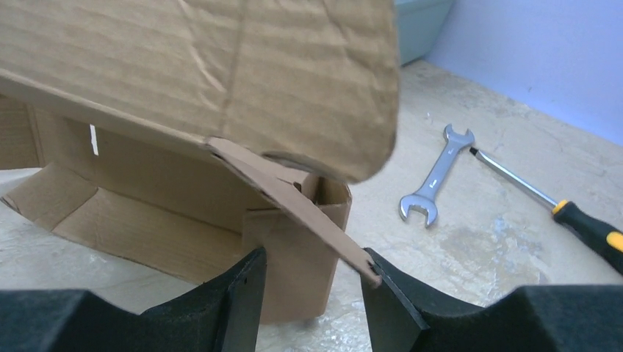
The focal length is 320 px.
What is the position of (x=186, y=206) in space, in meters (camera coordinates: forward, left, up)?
(0.237, 0.097, -0.019)

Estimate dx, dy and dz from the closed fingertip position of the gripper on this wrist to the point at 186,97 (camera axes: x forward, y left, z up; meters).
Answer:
(-0.078, 0.027, 0.045)

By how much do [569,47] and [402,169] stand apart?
310mm

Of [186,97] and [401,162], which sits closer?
[186,97]

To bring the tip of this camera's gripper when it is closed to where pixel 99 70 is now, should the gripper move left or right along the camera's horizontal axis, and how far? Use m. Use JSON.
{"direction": "left", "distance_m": 0.048}

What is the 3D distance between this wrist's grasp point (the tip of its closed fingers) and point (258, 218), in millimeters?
29

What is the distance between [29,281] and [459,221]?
0.322m

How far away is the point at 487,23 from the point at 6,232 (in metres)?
0.589

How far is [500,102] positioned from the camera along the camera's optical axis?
44.8 cm

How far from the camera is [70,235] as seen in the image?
0.227 m

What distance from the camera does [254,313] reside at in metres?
0.118

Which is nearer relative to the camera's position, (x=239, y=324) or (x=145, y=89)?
(x=145, y=89)

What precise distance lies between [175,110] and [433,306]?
0.230 feet

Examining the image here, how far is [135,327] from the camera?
0.045 metres

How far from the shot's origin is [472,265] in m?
0.249

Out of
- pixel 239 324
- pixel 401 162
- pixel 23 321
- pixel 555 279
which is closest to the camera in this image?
pixel 23 321

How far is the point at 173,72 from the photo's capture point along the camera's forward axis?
0.232ft

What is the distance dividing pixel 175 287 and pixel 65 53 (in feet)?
0.579

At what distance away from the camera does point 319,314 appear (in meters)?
0.182

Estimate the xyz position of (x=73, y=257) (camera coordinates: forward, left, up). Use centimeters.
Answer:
(21.9, 16.9, -5.4)

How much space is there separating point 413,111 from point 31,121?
0.371 metres

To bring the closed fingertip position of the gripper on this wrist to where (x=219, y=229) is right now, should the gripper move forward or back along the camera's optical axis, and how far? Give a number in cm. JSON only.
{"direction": "forward", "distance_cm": 9.4}

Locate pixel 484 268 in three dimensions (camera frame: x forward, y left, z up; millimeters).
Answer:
(248, -131, -69)

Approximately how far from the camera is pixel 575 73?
0.421 m

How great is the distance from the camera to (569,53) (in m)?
0.416

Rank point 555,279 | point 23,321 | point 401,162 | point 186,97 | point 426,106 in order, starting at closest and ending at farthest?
point 23,321 → point 186,97 → point 555,279 → point 401,162 → point 426,106

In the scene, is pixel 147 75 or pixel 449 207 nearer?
pixel 147 75
